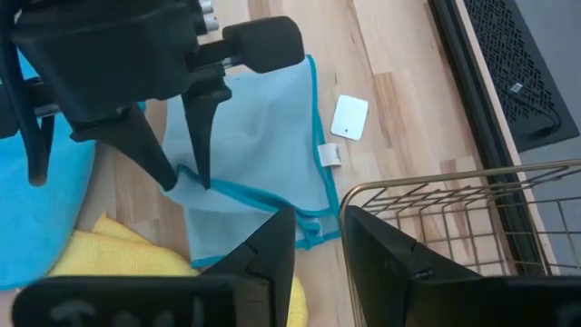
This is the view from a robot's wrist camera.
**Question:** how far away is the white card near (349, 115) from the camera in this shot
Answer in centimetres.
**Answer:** 33.6 cm

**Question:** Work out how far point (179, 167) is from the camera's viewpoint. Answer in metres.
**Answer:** 0.233 m

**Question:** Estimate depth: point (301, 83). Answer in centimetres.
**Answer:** 33.0 cm

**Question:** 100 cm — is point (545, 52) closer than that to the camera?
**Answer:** yes

